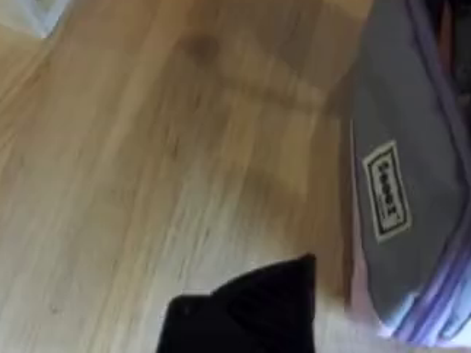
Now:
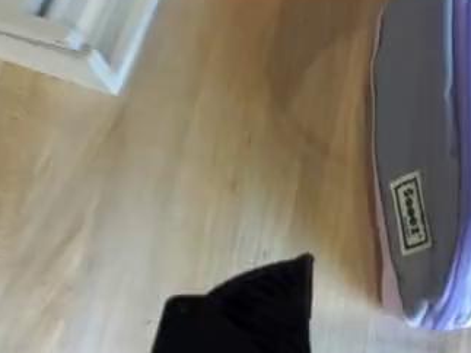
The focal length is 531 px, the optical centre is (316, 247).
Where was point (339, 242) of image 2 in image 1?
[294, 223]
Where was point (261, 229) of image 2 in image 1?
[204, 206]
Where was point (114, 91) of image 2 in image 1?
[42, 33]
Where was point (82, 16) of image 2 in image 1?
out of view
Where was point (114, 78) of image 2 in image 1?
[43, 16]
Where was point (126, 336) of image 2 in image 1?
[26, 325]
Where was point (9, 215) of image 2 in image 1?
out of view
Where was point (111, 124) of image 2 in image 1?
[31, 75]
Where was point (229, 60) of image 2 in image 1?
[179, 15]
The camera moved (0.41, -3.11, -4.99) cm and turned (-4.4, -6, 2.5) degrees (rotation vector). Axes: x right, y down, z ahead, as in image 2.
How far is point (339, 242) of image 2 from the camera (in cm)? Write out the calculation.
In image 1: (294, 223)
Lens distortion: small
Without the rotation = (294, 223) rotated by (4.4, 6, -2.5) degrees = (348, 182)
Shift in y = 182 - 242 = -60 px
Pixels from centre = 182 - 247 = -65 px
Depth = (focal length * move down - pixels from centre * move ahead) / shift = (531 * (-3.11) - (-65) * (-4.99)) / (-60) = (-1651.41 - 324.35) / (-60) = -1975.76 / (-60) = 32.9 cm
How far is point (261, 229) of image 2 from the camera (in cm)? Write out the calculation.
In image 1: (204, 206)
Lens distortion: small
Without the rotation = (204, 206) rotated by (4.4, 6, -2.5) degrees = (258, 169)
Shift in y = 169 - 229 = -60 px
Pixels from centre = 169 - 247 = -78 px
Depth = (focal length * move down - pixels from centre * move ahead) / shift = (531 * (-3.11) - (-78) * (-4.99)) / (-60) = (-1651.41 - 389.22) / (-60) = -2040.63 / (-60) = 34.0 cm
